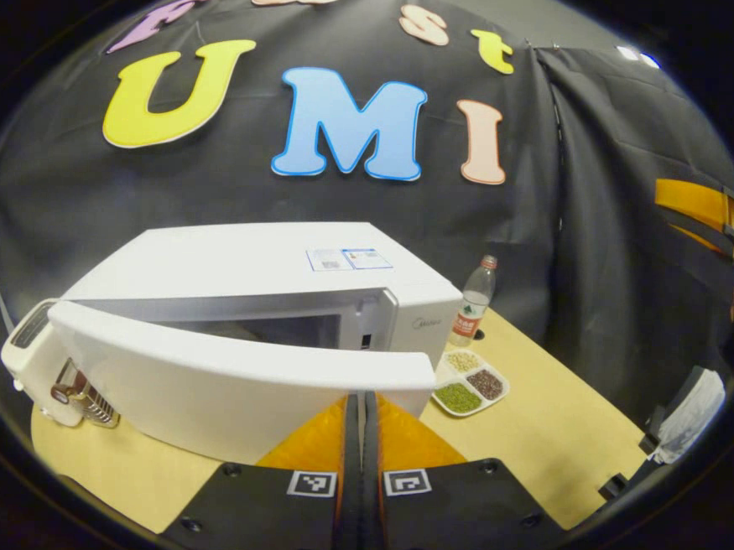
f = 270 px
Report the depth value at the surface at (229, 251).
295 mm
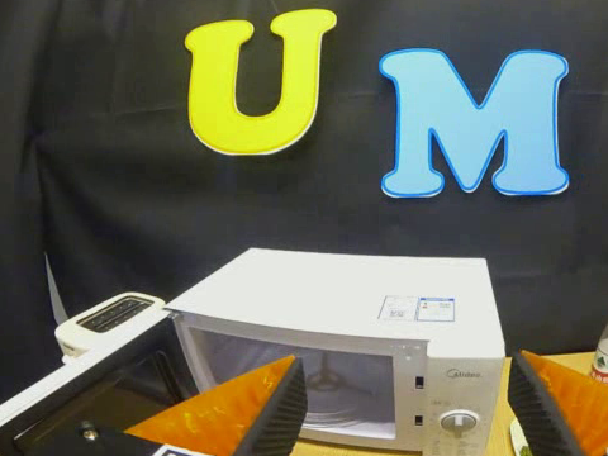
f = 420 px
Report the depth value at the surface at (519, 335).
690 mm
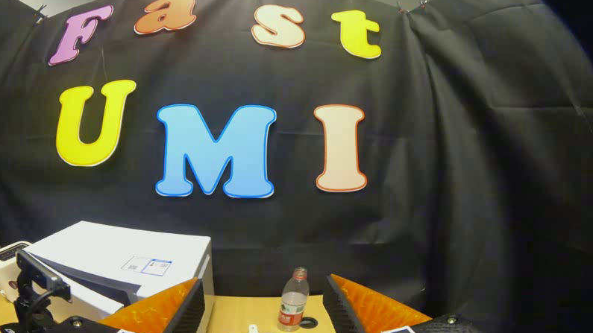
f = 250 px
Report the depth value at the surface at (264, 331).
456 mm
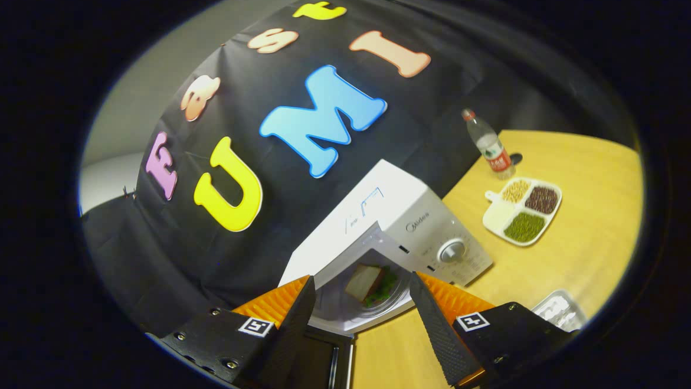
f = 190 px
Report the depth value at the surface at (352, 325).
374 mm
